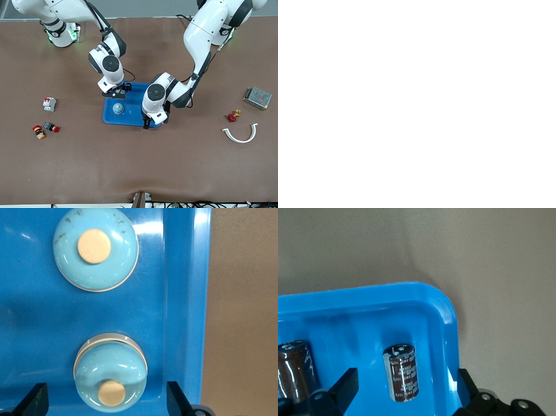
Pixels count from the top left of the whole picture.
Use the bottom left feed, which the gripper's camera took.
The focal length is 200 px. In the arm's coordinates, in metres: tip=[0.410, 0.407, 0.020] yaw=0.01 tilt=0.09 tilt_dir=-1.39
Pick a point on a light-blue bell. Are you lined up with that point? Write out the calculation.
Light-blue bell: at (110, 374)
Spot straight below the gripper: (107, 385)
Offset right in the image: about 0.002 m
Offset up in the image: about 0.017 m
Image right, in the arm's axes = (cos(yaw), sin(yaw)) = (cos(0.01), sin(0.01)) = (1.000, 0.010)
Image up, in the arm's axes = (-sin(yaw), cos(yaw)) = (-0.010, 1.000)
Move = offset right * image right + offset up * image up = 0.002 * (1.000, 0.010) + 0.017 * (-0.010, 1.000) = (0.002, 0.017) m
Target = tip + move = (0.410, 0.407) + (0.002, 0.017) = (0.412, 0.424) m
Distance to move = sqrt(0.002^2 + 0.017^2) = 0.017 m
Lined up (within 0.02 m)? 0.017 < 0.02, so yes
